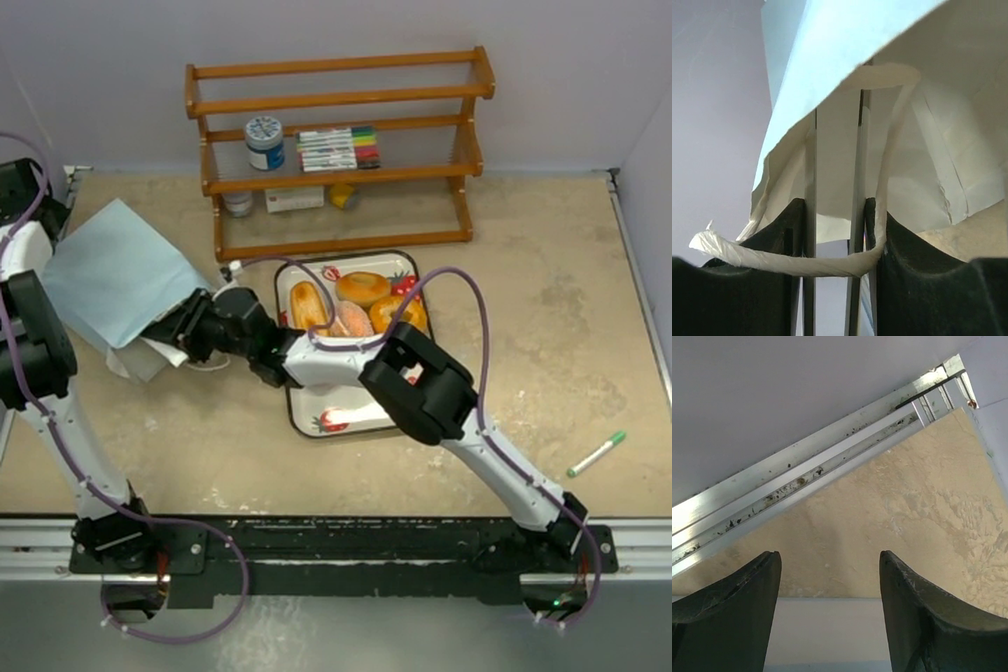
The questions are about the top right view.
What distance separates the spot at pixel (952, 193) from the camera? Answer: 18.7 cm
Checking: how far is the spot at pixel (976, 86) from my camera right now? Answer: 15.7 cm
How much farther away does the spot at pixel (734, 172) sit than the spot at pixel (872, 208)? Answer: 28.9 cm
